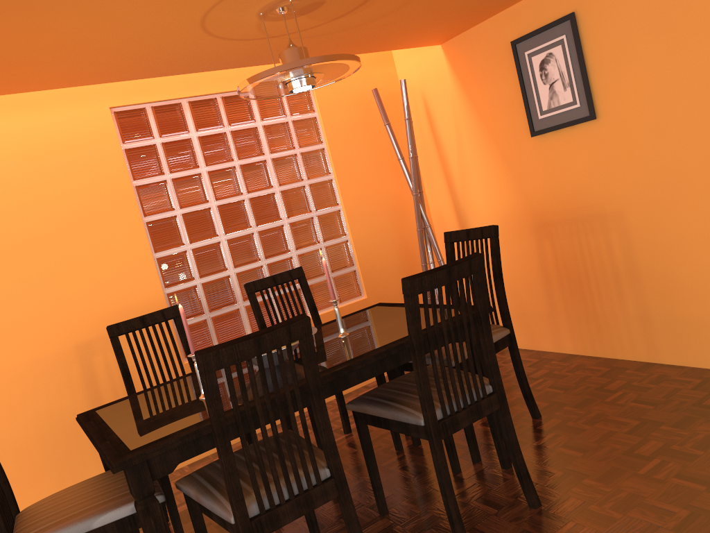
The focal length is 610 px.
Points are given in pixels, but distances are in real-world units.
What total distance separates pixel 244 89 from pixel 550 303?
1.94 metres

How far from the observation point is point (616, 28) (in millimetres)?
2467

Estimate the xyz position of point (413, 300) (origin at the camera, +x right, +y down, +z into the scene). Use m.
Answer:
(0.16, 0.09, 1.63)

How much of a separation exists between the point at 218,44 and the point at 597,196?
1.74 m

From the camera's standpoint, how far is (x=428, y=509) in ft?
6.59

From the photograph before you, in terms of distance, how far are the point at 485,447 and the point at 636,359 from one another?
96 centimetres

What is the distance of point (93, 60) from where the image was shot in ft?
6.93

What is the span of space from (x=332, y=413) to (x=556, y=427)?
3.95ft

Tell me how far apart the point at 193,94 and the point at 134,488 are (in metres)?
2.09

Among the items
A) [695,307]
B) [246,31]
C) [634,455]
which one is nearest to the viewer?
[634,455]

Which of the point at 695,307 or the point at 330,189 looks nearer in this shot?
the point at 695,307

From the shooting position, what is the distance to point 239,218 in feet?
10.3

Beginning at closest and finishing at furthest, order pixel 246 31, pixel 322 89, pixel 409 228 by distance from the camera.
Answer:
pixel 246 31 → pixel 322 89 → pixel 409 228

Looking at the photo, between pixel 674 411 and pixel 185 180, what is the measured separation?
2343mm

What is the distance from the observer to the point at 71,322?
2.71 meters

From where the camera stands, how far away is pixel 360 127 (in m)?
3.53

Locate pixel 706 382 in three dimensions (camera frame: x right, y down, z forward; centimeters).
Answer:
(138, 45, 241)

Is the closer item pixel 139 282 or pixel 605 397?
pixel 605 397

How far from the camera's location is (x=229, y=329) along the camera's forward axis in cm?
310

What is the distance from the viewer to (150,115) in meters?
2.93

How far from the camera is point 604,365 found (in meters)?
2.86

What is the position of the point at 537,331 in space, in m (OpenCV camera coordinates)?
(0.97, 0.35, 3.29)

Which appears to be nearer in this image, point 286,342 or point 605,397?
point 286,342
